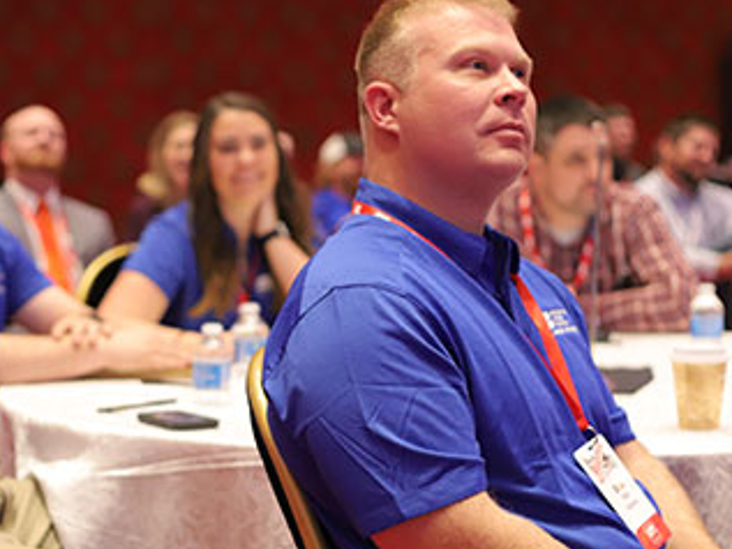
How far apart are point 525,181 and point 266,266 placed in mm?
721

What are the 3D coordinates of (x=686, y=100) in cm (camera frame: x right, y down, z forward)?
(241, -131, 1037)

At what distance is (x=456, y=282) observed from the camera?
4.99ft

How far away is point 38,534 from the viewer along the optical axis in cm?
222

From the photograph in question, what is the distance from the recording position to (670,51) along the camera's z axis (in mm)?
10310

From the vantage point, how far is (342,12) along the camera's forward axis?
9.00 m

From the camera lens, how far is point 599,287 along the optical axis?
362cm

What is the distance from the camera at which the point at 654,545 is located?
1566 mm

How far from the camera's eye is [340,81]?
8973mm

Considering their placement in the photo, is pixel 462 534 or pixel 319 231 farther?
pixel 319 231

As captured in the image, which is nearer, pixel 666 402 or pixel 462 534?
pixel 462 534

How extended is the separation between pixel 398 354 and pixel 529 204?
224cm

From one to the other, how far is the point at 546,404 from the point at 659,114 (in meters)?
9.07

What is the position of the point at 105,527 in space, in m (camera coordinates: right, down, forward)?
(-0.42, 0.41, 2.18)

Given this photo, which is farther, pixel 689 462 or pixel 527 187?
pixel 527 187

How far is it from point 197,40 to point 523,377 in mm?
7329

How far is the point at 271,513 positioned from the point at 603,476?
0.66 m

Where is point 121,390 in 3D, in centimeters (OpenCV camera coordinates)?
(-48, 23, 261)

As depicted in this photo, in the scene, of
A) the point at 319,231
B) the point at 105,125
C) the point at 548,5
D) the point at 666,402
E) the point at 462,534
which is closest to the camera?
the point at 462,534

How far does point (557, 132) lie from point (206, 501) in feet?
5.78

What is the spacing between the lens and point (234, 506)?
6.75ft

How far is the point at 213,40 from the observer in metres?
8.58

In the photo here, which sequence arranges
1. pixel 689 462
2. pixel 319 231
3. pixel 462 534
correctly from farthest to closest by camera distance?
pixel 319 231, pixel 689 462, pixel 462 534
